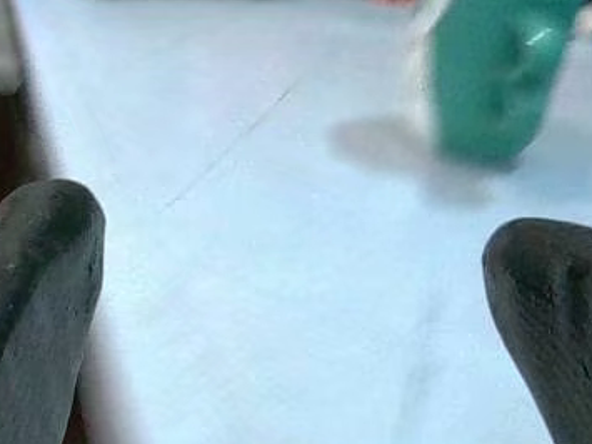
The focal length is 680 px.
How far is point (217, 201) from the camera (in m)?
0.296
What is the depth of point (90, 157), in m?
0.320
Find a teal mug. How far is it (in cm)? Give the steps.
Pixel: (501, 37)
Edges: (433, 35), (553, 80)
Size in the image = sqrt((553 - 433)^2 + (80 - 35)^2) = 128 px
Physical size: about 6.1 cm
Distance from the camera = focal length * physical size / size in the image = 680 * 6.1 / 128 = 32.4 cm
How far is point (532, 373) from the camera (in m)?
0.089
